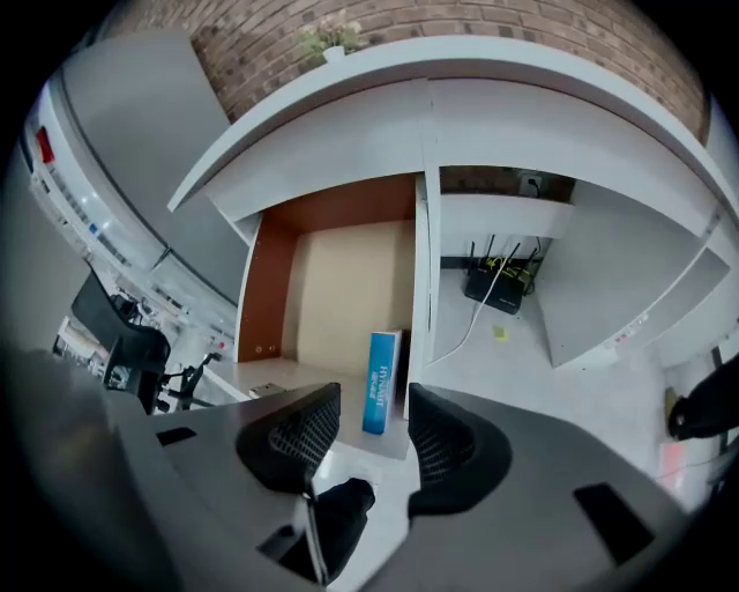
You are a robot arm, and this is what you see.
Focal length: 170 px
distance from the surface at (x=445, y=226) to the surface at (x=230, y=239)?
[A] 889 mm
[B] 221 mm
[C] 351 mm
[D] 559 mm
A
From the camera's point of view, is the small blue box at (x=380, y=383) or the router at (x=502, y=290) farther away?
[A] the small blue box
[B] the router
B
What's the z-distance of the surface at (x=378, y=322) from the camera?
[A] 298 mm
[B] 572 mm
A
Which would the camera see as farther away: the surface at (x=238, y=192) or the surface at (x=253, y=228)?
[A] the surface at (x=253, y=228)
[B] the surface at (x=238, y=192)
A
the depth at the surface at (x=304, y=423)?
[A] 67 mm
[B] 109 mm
A
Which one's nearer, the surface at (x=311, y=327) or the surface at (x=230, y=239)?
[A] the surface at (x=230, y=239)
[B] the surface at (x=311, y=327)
B
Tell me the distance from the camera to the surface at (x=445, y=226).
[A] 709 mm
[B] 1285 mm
A
